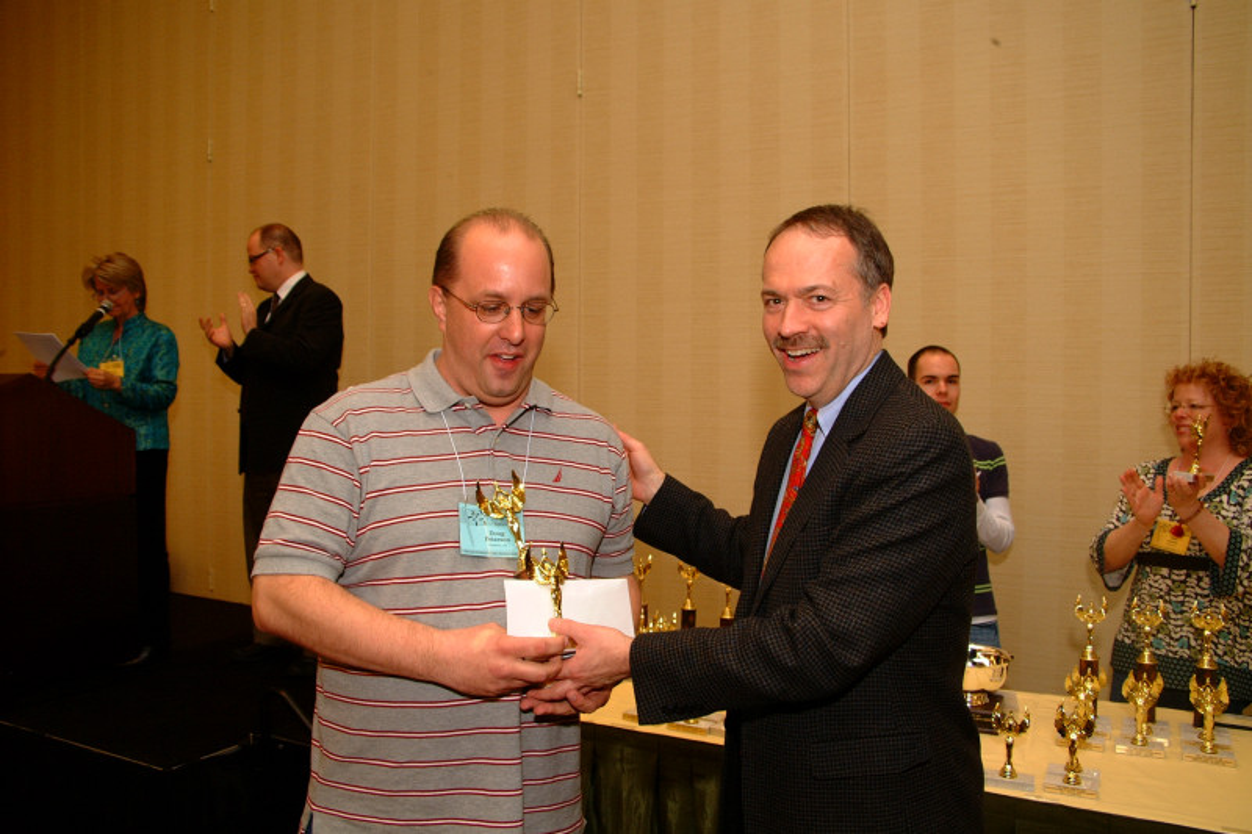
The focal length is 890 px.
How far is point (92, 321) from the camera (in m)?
4.418
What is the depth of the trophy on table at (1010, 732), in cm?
232.6
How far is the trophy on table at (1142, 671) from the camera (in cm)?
239.7
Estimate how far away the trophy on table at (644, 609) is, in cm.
294.9
